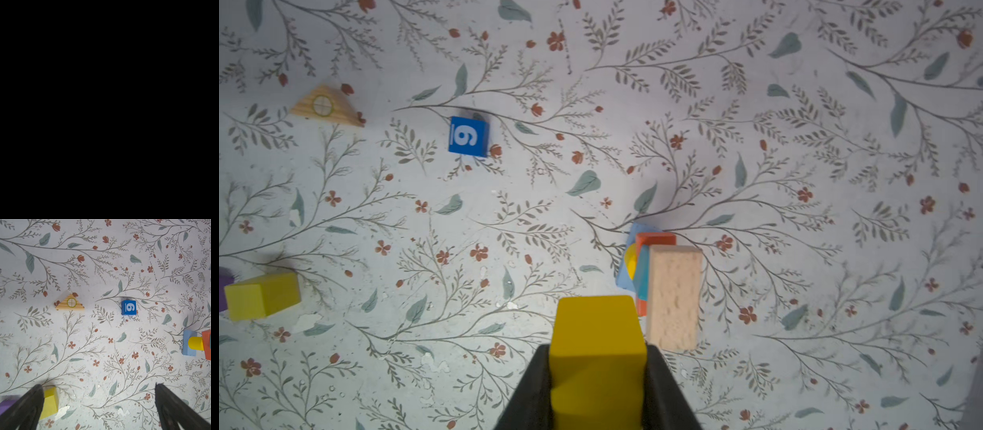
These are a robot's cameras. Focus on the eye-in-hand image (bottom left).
(1) Which side of the fingers is the tan triangle block at pixel x=70, y=303 on, and how far over?
1) right by 0.057 m
2) left by 0.057 m
Solution: 2
(2) Teleop check — nudging the hand 0.4 m forward, would it still be short of the tan triangle block at pixel x=70, y=303?
1) No
2) Yes
Solution: 1
